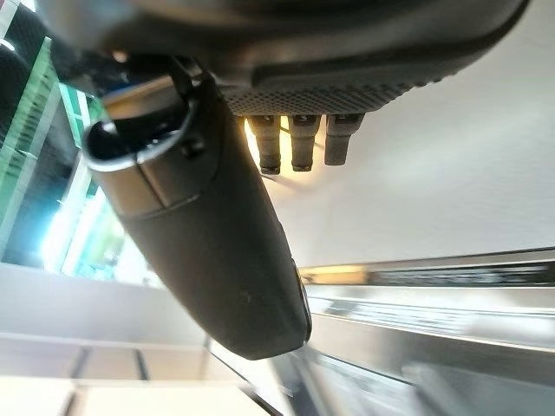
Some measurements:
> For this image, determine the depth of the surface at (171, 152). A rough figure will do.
approx. 5 cm
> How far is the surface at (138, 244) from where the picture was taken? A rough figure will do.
approx. 7 cm
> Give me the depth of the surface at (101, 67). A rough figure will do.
approx. 5 cm
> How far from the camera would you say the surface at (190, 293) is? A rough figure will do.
approx. 7 cm
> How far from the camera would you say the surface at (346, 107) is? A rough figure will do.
approx. 7 cm
